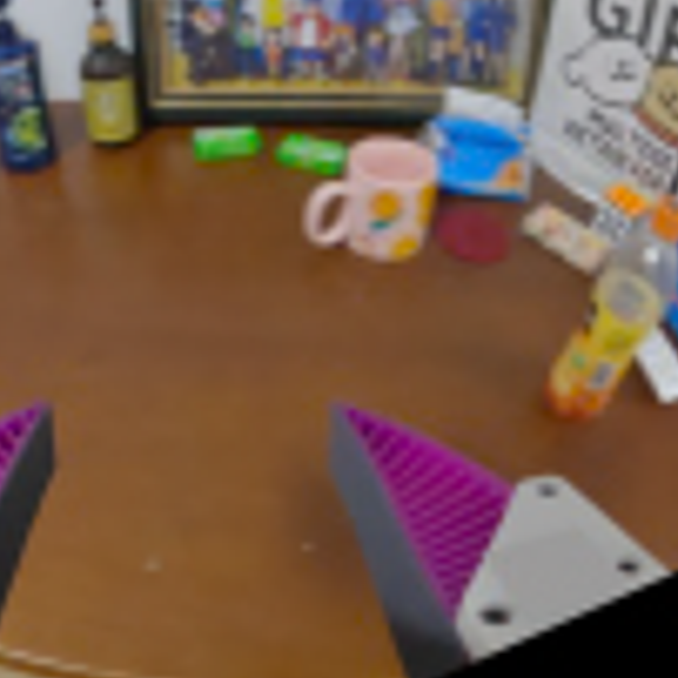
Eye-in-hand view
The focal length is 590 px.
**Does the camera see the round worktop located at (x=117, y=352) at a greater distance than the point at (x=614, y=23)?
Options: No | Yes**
No

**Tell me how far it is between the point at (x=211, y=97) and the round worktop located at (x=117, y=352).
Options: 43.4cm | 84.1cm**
43.4cm

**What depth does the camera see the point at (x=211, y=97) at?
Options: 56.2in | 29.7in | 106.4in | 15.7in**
29.7in

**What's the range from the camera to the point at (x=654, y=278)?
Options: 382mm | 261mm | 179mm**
382mm

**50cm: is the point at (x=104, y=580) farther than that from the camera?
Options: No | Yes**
No

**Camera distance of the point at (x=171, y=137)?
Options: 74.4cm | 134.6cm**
74.4cm

